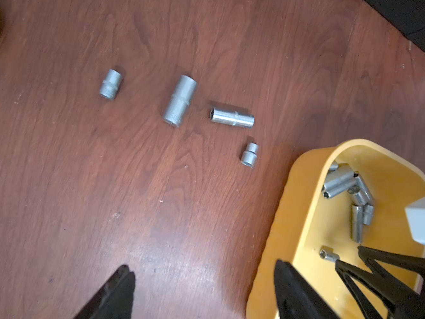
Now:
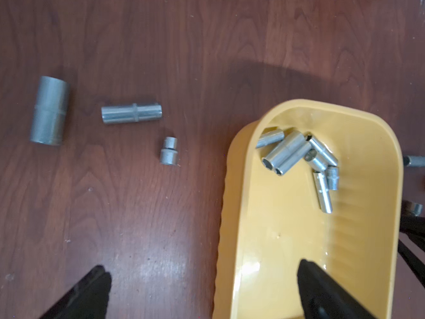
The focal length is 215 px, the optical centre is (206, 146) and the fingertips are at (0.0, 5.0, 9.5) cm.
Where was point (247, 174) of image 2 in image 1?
[317, 191]
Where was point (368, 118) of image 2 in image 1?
[413, 171]
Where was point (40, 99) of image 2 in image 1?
[178, 90]
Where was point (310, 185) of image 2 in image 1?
[347, 214]
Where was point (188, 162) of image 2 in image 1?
[259, 167]
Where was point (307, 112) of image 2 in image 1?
[362, 153]
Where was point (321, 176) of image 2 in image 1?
[358, 209]
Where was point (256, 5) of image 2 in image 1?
[334, 61]
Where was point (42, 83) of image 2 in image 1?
[182, 79]
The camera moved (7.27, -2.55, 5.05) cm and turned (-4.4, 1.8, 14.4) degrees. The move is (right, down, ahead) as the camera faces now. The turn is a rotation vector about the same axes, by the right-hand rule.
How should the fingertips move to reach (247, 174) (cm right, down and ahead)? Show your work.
In image 1: (317, 191)
Lens distortion: small
With the camera's turn undone = (317, 191) rotated by (4.4, -1.8, -14.4) degrees = (313, 146)
Disparity in x = 313 - 247 = 66 px
Pixels from centre = 313 - 206 = 107 px
Depth = (focal length * move right - pixels from centre * move ahead) / disparity = (215 * 7.27 - 107 * 5.05) / 66 = (1563.05 - 540.35) / 66 = 1022.7 / 66 = 15.5 cm
Right of the camera = (x - centre x) * depth / focal length = (247 - 206) * 15.5 / 215 = 3.0 cm
Down from the camera = (y - centre y) * depth / focal length = (174 - 146) * 15.5 / 215 = 2.0 cm
From the fingertips = (right, down, depth) - fingertips = (3.0, 2.0, 15.5) - (0.0, 5.0, 9.5) = (3.0, -3.0, 6.0) cm
Between the fingers? no
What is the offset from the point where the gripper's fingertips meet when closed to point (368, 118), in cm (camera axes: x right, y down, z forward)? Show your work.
In image 1: (413, 171)
Lens distortion: small
With the camera's turn undone = (413, 171) rotated by (4.4, -1.8, -14.4) degrees = (399, 104)
Disparity in x = 399 - 368 = 31 px
Pixels from centre = 399 - 206 = 193 px
Depth = (focal length * move right - pixels from centre * move ahead) / disparity = (215 * 7.27 - 193 * 5.05) / 31 = (1563.05 - 974.65) / 31 = 588.4 / 31 = 19.0 cm
Right of the camera: about 14.3 cm
Down from the camera: about -2.3 cm
From the fingertips = (right, down, depth) - fingertips = (14.3, -2.3, 19.0) - (0.0, 5.0, 9.5) = (14.3, -7.3, 9.5) cm
Between the fingers? no
